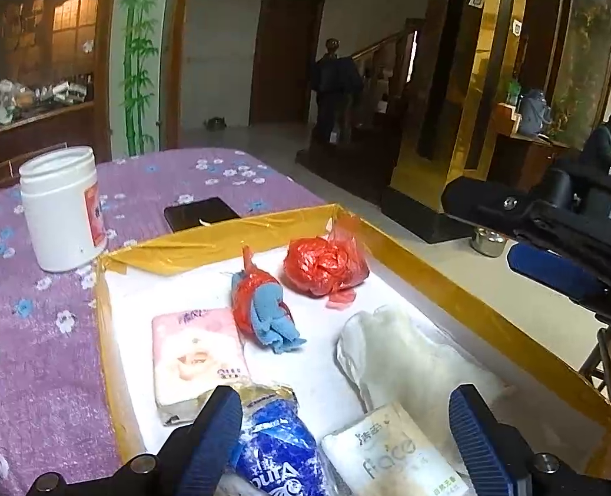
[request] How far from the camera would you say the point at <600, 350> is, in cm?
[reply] The point at <600, 350> lies at roughly 67.5 centimeters from the camera.
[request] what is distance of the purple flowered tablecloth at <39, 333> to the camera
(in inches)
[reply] In this image, the depth of the purple flowered tablecloth at <39, 333> is roughly 8.6 inches.
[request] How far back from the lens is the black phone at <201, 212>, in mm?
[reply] The depth of the black phone at <201, 212> is 410 millimeters.
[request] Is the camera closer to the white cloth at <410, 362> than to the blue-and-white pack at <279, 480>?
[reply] No.
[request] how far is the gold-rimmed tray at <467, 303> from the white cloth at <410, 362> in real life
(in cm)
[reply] Measured point to point, the white cloth at <410, 362> and the gold-rimmed tray at <467, 303> are 6.4 centimeters apart.
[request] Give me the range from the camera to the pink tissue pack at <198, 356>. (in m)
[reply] In this image, the depth of the pink tissue pack at <198, 356> is roughly 0.189 meters.
